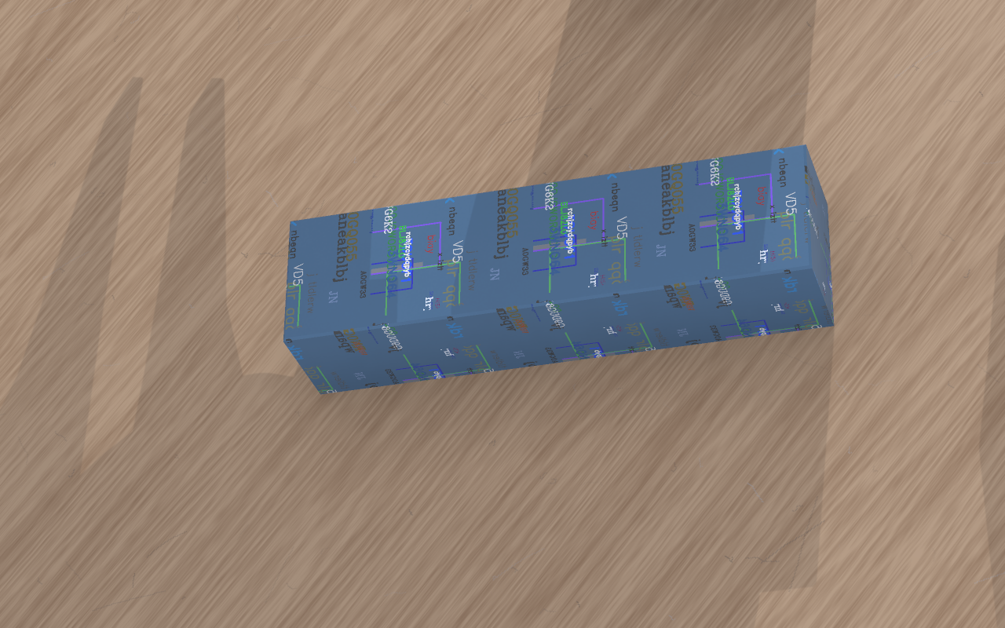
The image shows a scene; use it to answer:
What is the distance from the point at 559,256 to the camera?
0.951 meters

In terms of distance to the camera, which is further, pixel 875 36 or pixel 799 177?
pixel 875 36

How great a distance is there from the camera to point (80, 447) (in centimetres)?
101.5

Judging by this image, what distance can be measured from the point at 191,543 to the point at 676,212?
198mm

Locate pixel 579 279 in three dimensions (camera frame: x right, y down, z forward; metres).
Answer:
(0.025, -0.011, 0.945)

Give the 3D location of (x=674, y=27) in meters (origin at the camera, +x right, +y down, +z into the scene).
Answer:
(0.061, -0.101, 1.033)

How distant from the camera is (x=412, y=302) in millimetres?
959

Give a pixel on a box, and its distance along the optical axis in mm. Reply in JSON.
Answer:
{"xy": [560, 272], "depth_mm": 948}

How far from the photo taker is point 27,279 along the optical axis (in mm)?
1059

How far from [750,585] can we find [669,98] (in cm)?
19.1

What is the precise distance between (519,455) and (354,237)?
0.092 meters

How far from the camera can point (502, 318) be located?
37.47 inches

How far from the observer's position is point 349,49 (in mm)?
1070

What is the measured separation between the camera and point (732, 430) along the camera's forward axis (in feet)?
3.103

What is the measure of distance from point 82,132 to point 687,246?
26.4 centimetres

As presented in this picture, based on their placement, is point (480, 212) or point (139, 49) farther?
point (139, 49)

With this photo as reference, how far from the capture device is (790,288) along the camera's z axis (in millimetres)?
934
